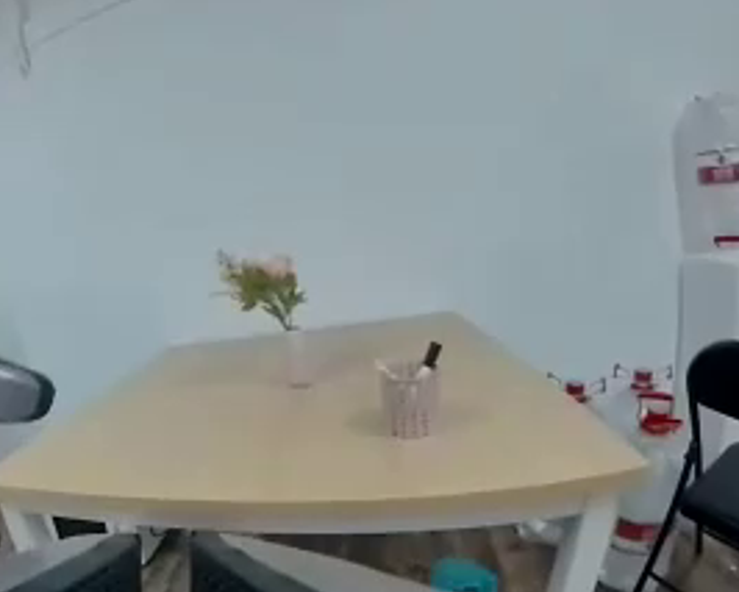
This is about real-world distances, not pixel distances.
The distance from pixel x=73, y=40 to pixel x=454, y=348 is 1.74 metres.
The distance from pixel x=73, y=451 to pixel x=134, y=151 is 1.16 metres.
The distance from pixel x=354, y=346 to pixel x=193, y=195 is 0.76 metres.
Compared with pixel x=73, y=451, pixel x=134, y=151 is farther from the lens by 0.73 metres.
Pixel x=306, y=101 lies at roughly 1.36 metres from the camera.
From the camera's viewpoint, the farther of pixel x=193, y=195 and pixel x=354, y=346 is pixel x=193, y=195.
